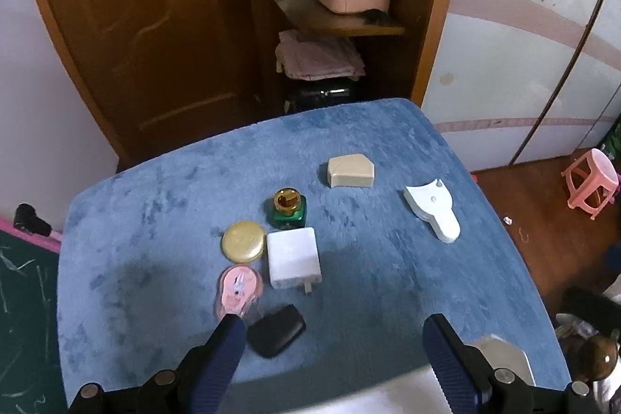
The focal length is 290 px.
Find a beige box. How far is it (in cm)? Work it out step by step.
Position in the image: (350, 169)
Endpoints: (326, 170), (374, 170)
Size in the image = 374 - 326 = 48 px
Actual size ≈ 6.0 cm
Depth = focal length × actual size / size in the image = 290 × 6.0 / 48 = 36.2 cm
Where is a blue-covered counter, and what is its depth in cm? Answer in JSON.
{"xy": [377, 281], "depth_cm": 31.1}
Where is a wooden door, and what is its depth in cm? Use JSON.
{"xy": [167, 23], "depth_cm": 73.0}
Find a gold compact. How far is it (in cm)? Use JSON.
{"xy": [243, 242], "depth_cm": 31.3}
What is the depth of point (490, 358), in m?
0.23
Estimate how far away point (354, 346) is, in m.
0.28
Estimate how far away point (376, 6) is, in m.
0.57
